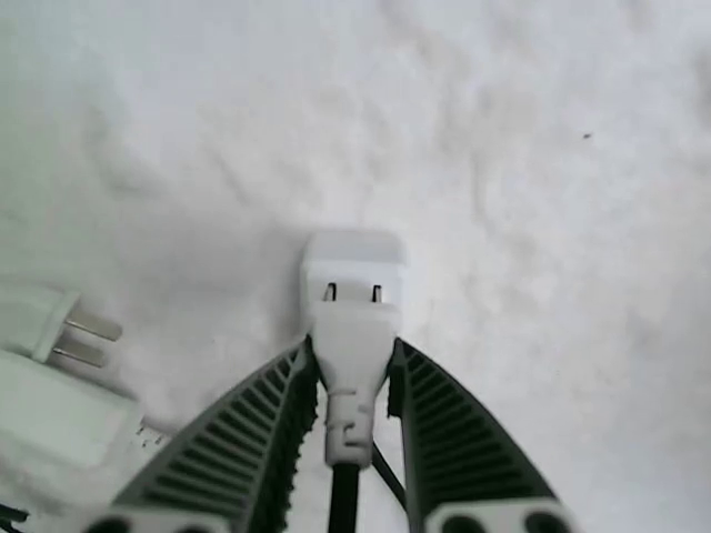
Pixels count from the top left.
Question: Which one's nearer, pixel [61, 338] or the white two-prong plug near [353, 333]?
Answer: The white two-prong plug near [353, 333].

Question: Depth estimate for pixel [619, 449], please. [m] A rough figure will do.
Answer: 0.18 m.

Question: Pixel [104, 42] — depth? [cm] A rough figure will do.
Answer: 13 cm.

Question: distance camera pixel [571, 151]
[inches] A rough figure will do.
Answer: 6 in.

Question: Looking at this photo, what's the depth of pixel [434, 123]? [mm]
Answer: 144 mm.

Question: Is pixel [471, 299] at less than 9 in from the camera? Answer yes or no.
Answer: Yes.

